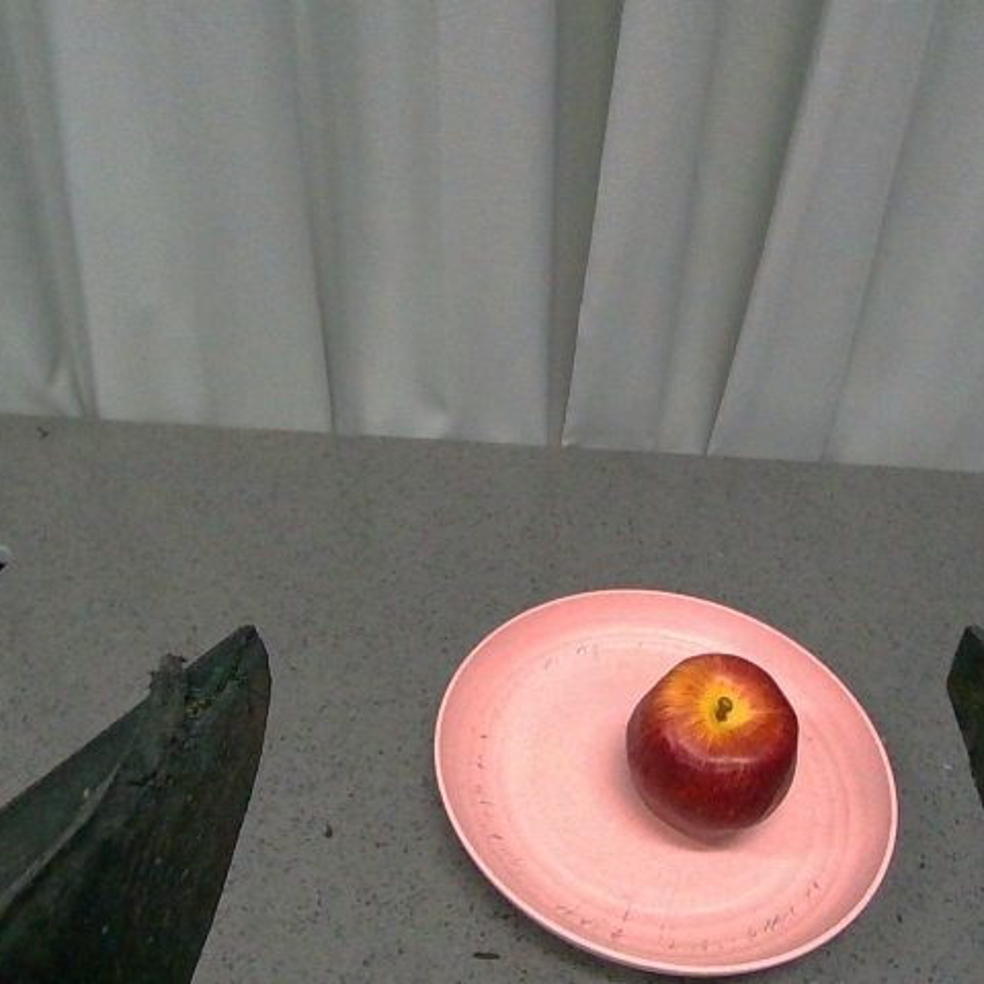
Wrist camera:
Reading the photo left to right like a line of English text, do you come to the apple before or after the photo's centre? Format: JSON
Answer: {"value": "after"}
The apple should sit in the middle of the final image. Adding canvas is not allowed, only trimming: which side, right or left? Format: JSON
Answer: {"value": "left"}
